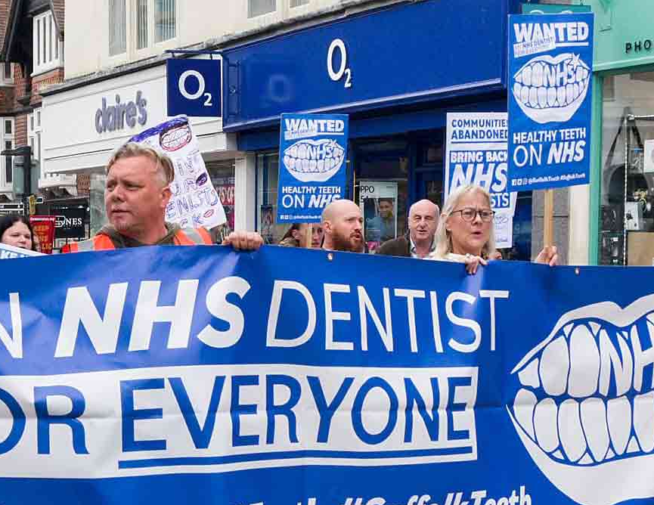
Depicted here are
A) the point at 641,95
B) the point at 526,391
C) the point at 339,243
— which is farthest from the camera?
the point at 641,95

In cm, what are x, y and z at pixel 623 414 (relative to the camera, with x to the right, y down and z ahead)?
(125, 69, 671)

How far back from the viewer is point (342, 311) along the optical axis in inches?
229

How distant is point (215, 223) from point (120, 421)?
565cm

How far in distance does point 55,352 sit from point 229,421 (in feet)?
2.17

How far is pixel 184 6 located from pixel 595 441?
16.4 m

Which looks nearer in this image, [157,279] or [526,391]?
[157,279]

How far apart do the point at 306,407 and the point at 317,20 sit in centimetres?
1312

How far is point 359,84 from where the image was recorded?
17391 mm

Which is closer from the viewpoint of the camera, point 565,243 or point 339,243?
point 339,243

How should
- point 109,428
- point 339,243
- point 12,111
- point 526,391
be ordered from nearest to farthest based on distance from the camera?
point 109,428 < point 526,391 < point 339,243 < point 12,111

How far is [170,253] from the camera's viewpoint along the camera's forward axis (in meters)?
5.32

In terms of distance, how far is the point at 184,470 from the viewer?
5298 mm

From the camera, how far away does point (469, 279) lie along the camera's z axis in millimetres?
6229

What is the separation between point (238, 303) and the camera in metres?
5.48

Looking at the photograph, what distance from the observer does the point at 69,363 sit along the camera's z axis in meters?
5.21

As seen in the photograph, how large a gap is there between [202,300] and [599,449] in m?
2.07

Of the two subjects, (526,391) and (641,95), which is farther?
(641,95)

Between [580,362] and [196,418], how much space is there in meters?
1.95

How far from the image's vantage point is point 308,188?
14535 mm

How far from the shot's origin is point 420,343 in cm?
603

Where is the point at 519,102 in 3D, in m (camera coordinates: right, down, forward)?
(1.25, -0.97, 10.39)

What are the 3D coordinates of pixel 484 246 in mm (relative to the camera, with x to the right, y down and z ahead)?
(662, -21, 6707)
